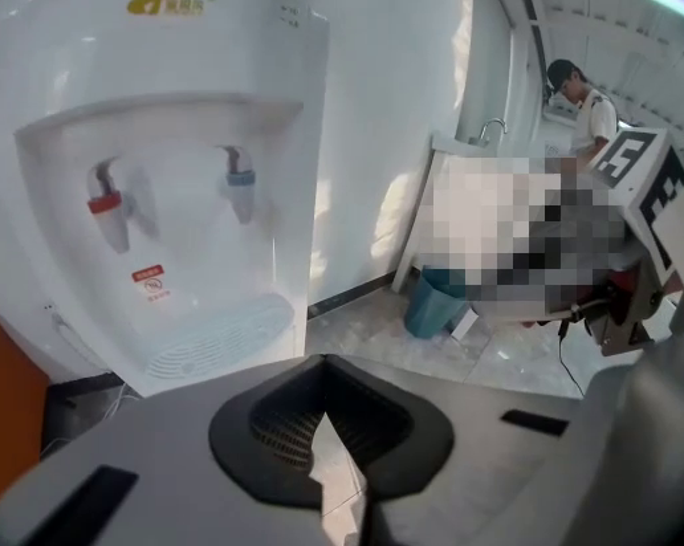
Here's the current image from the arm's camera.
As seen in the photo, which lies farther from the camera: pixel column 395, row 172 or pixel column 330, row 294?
I think pixel column 330, row 294.
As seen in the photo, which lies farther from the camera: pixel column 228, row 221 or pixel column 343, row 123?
I think pixel column 343, row 123.
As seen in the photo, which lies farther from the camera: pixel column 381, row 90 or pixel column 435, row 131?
I think pixel column 435, row 131.
